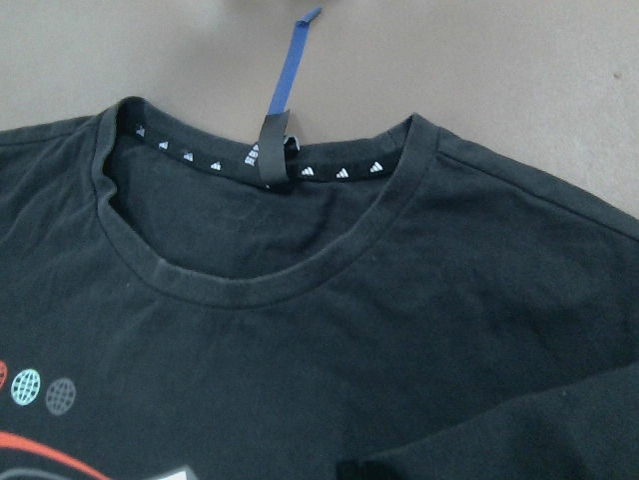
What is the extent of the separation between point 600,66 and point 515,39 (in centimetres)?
4.8

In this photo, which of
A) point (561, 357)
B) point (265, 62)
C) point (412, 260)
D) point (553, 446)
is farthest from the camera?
point (265, 62)

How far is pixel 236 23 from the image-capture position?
315 mm

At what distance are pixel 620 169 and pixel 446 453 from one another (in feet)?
0.54

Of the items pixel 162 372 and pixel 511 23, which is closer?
pixel 162 372

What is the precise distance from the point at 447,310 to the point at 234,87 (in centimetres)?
19.1

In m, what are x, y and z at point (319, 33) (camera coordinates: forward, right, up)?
(0.298, 0.000, 0.132)

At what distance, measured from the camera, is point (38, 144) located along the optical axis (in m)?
0.31

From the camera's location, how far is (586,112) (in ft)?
0.81

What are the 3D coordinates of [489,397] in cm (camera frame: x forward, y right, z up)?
(20.0, 7.3, -6.9)

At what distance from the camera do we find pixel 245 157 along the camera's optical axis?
27.0cm

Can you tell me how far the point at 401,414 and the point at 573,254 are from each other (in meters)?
0.11

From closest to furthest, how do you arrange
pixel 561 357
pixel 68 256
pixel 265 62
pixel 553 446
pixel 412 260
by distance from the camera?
1. pixel 553 446
2. pixel 561 357
3. pixel 412 260
4. pixel 68 256
5. pixel 265 62

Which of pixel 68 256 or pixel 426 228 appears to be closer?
pixel 426 228

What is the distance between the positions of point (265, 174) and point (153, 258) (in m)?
0.08

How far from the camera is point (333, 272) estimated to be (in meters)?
0.24

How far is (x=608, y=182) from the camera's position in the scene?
232mm

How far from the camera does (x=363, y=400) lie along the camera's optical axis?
0.697 ft

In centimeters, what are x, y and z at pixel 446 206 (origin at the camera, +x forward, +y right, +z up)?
(23.7, 6.5, 1.6)

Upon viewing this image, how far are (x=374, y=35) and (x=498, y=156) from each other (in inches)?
4.49

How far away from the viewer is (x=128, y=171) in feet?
0.93

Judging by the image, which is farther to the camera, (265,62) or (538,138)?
(265,62)

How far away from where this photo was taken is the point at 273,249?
249 millimetres
